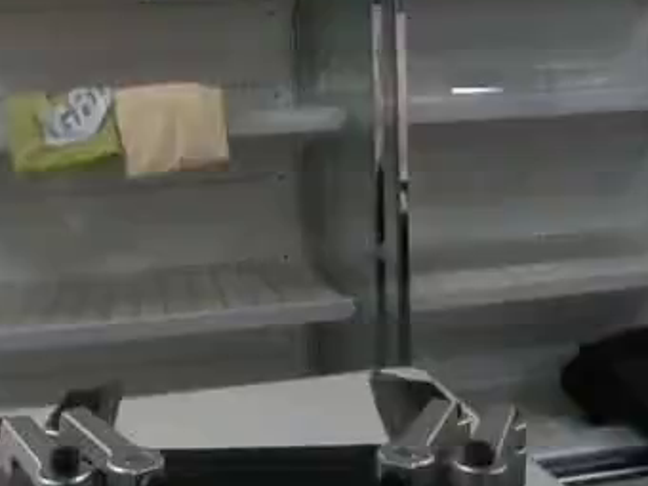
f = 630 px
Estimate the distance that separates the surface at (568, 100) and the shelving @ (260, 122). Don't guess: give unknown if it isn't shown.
0.64 metres
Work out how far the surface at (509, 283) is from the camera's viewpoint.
1.37 metres
